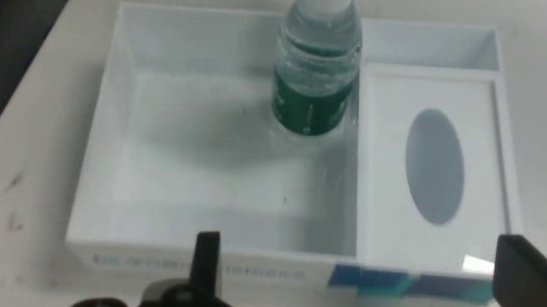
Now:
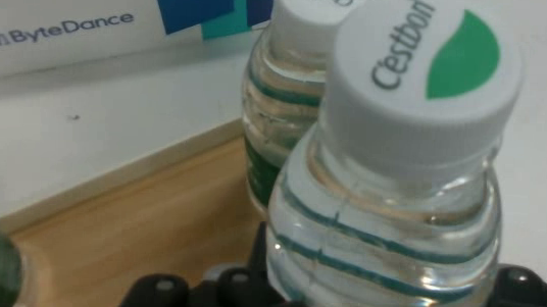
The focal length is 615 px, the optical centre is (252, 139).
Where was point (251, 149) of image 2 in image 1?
out of view
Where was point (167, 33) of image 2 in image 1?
[328, 285]
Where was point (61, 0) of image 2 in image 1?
[255, 261]
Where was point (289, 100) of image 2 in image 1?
out of view
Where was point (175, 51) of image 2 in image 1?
[328, 296]
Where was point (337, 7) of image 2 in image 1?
out of view
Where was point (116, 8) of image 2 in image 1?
[296, 271]
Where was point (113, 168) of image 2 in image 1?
out of view
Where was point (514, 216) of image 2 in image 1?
out of view
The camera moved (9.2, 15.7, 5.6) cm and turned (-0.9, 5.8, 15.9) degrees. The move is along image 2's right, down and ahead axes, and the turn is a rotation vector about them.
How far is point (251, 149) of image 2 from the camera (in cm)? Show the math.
In image 1: out of view, so can't triangulate
Depth ~ 28.1 cm
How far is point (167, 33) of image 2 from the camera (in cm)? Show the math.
In image 1: (328, 285)
Lens distortion: small
With the camera's turn undone = (328, 285) rotated by (0.9, -5.8, -15.9) degrees = (301, 256)
Shift in y = 256 - 33 = 223 px
Pixels from centre = 256 - 139 = 117 px
Depth = (focal length * move down - pixels from centre * move ahead) / shift = (615 * 15.7 - 117 * 5.6) / 223 = (9655.5 - 655.2) / 223 = 9000.3 / 223 = 40.4 cm
